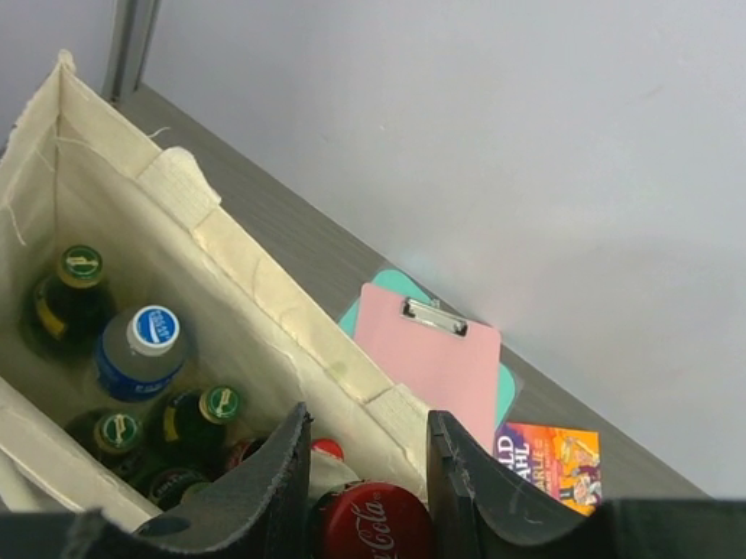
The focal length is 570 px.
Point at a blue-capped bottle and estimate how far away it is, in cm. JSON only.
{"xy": [142, 350], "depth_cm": 37.8}
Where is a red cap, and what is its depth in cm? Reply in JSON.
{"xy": [373, 542], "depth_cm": 11.7}
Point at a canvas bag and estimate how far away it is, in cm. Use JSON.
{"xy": [80, 176], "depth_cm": 34.9}
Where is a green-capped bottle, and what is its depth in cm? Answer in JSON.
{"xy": [67, 308], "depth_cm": 41.4}
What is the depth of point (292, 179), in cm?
68.3
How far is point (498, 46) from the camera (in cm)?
46.0
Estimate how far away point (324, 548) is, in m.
0.117
